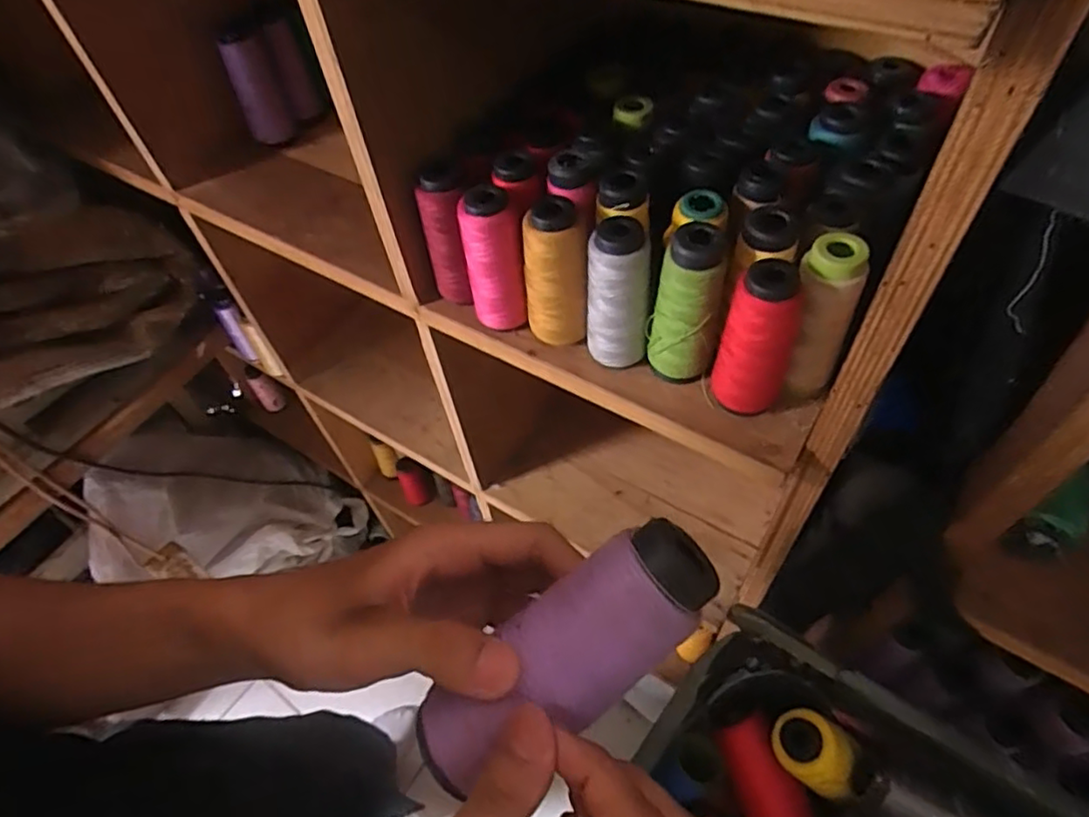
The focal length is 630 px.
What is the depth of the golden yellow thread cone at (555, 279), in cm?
45.1
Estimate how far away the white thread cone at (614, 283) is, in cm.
43.3
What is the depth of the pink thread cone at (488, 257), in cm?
46.5
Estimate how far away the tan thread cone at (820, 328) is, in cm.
40.5
